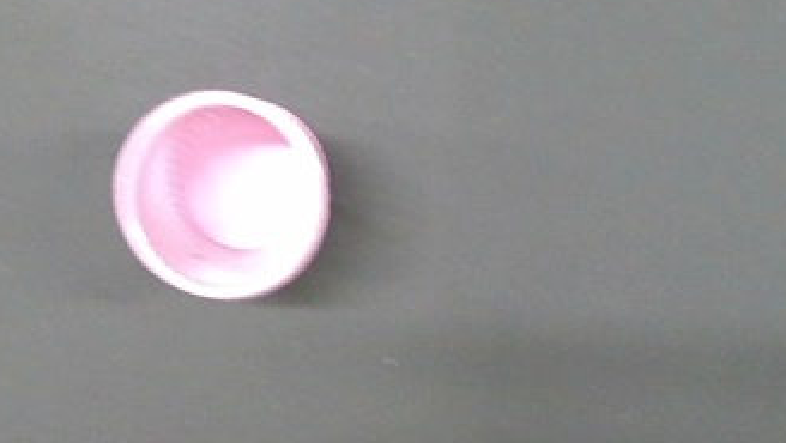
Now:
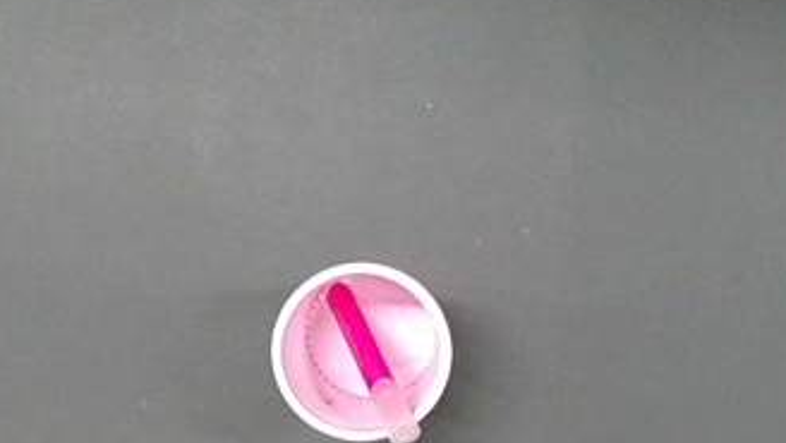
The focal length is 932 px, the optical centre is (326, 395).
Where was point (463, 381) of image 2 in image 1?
[347, 227]
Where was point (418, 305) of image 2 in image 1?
[291, 141]
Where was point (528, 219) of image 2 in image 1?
[417, 39]
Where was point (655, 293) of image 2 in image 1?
[558, 123]
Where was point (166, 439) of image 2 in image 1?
[25, 304]
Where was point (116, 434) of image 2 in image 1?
out of view
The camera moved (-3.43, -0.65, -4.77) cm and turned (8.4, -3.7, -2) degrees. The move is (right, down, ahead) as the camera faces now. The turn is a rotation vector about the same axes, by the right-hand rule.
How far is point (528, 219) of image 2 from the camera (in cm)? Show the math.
Same point in image 1: (417, 39)
Lens distortion: small
Corrected for the turn = (417, 39) rotated by (-8.4, 3.7, 2) degrees = (483, 190)
Parallax in x = 483 − 528 = -45 px
Pixels from centre = 483 − 326 = 157 px
Depth = (focal length × move right − pixels from centre × move ahead) / parallax = (932 × (-3.43) − 157 × (-4.77)) / (-45) = (-3196.76 − (-748.89)) / (-45) = -2447.87 / (-45) = 54.4 cm
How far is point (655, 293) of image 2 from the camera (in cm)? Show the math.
Same point in image 1: (558, 123)
Lens distortion: small
Corrected for the turn = (558, 123) rotated by (-8.4, 3.7, 2) degrees = (622, 272)
Parallax in x = 622 − 655 = -33 px
Pixels from centre = 622 − 326 = 296 px
Depth = (focal length × move right − pixels from centre × move ahead) / parallax = (932 × (-3.43) − 296 × (-4.77)) / (-33) = (-3196.76 − (-1411.92)) / (-33) = -1784.84 / (-33) = 54.1 cm
